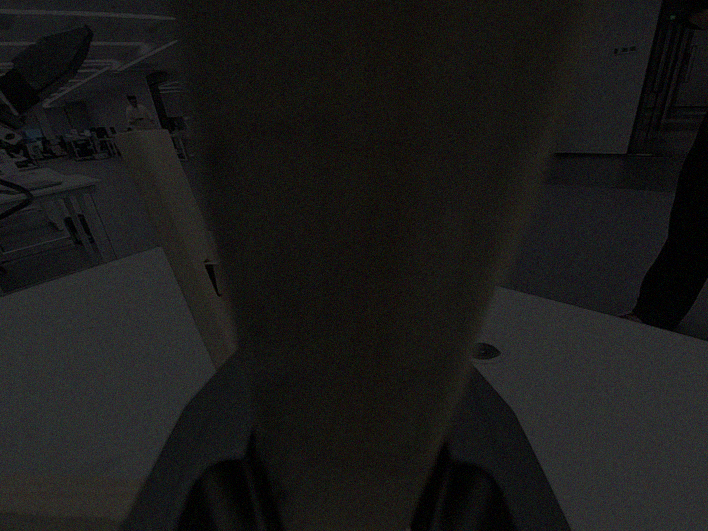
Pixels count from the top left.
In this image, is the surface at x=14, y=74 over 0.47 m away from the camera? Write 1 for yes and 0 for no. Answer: 0
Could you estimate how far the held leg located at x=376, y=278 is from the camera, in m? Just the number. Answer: 0.044
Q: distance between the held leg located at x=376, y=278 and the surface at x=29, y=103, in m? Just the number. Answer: 0.307
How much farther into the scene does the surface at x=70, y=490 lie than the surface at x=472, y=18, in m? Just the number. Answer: 0.120
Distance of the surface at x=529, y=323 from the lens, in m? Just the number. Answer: 0.393
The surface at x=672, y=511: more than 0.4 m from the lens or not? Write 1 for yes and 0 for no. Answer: 0
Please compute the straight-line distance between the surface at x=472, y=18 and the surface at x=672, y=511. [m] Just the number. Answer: 0.321
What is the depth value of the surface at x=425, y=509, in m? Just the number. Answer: 0.066
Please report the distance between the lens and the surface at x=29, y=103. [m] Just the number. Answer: 0.221
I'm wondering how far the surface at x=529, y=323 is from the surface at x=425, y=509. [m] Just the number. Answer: 0.379
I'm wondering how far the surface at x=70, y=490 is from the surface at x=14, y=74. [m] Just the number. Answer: 0.249
